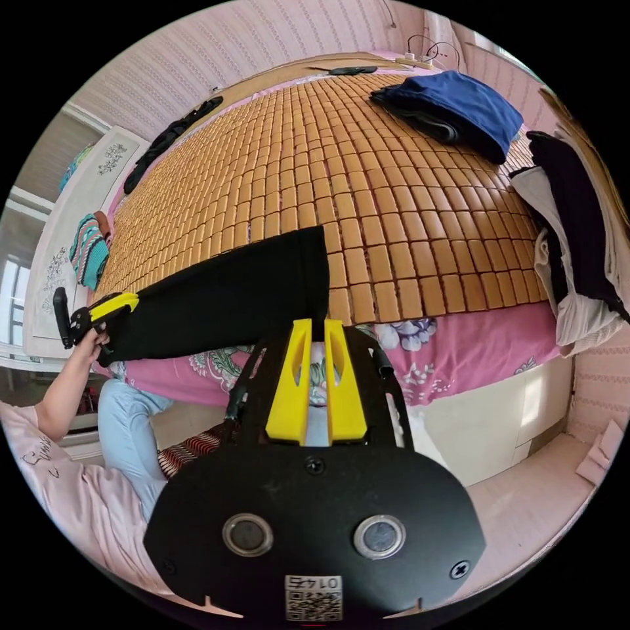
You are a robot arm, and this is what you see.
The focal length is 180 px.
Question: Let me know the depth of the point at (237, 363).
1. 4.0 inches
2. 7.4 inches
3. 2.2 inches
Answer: 2

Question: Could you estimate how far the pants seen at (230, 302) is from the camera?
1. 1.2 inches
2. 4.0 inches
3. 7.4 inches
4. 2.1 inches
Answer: 3

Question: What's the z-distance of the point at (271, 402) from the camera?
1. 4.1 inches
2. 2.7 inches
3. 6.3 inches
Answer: 2

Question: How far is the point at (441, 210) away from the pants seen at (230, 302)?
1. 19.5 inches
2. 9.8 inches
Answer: 2

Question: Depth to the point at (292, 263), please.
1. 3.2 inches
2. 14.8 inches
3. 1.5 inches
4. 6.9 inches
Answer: 4

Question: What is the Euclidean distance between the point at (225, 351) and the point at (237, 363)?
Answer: 0.9 inches.

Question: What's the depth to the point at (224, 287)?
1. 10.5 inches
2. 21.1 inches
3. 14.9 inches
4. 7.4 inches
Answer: 4

